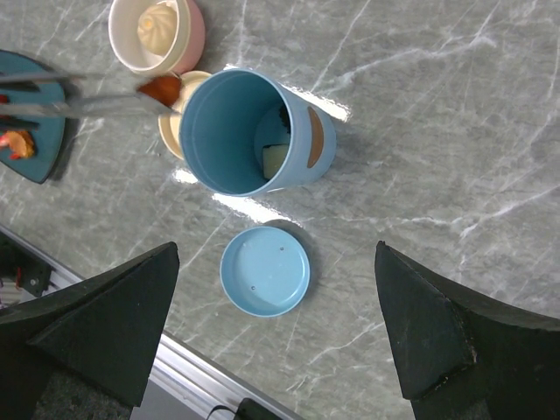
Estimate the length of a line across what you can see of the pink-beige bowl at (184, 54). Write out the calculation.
Real size ≈ 12.2 cm
Edge pixels: (109, 38), (204, 38)
Size in pixels = 204 − 109 = 95 px
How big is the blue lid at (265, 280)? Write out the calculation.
Real size ≈ 11.1 cm
Edge pixels: (265, 227), (265, 316)
Size in pixels = 316 − 227 = 89 px
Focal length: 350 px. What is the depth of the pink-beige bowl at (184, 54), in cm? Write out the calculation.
Depth = focal length × real size ÷ size in pixels = 350 × 12.2 ÷ 95 = 44.9 cm
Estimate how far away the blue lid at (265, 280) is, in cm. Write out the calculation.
Depth = focal length × real size ÷ size in pixels = 350 × 11.1 ÷ 89 = 43.7 cm
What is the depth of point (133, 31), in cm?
45.0
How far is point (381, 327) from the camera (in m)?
0.418
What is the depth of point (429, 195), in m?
0.380
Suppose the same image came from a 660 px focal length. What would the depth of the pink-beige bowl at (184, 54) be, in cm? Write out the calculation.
Depth = focal length × real size ÷ size in pixels = 660 × 12.2 ÷ 95 = 84.8 cm
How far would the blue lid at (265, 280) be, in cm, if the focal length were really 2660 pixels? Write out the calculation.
Depth = focal length × real size ÷ size in pixels = 2660 × 11.1 ÷ 89 = 331.8 cm
